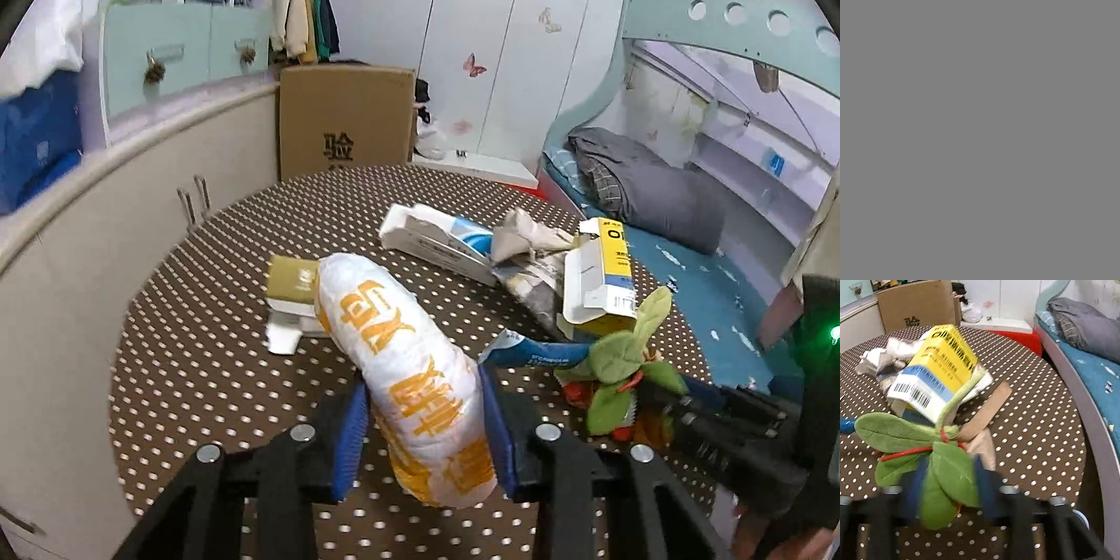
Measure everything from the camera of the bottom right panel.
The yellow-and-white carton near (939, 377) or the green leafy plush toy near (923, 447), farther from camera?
The yellow-and-white carton.
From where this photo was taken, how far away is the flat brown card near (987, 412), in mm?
160 millimetres.
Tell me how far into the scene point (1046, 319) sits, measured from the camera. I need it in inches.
49.6 inches.
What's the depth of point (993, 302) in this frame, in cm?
133.3 centimetres.
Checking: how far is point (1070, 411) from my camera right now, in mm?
195 millimetres.
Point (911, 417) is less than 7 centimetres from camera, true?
Nope.
